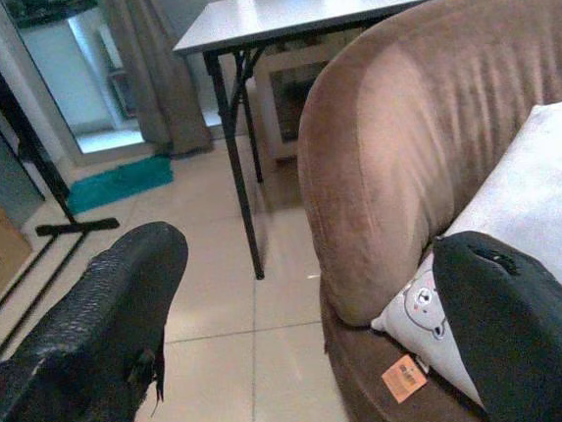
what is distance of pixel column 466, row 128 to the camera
66.0 centimeters

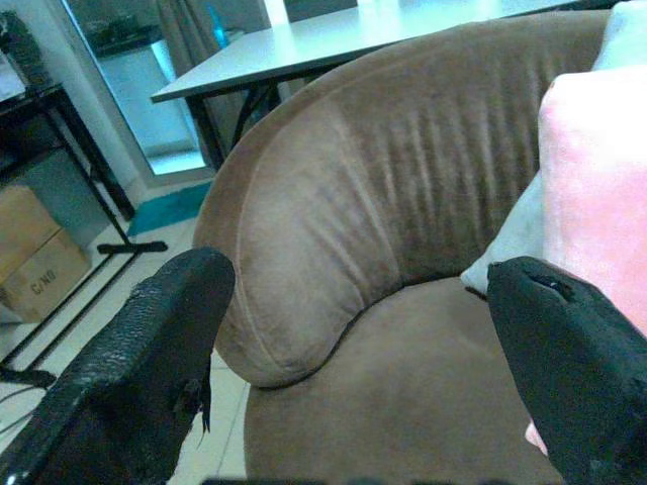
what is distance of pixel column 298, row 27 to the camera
114.4 centimeters

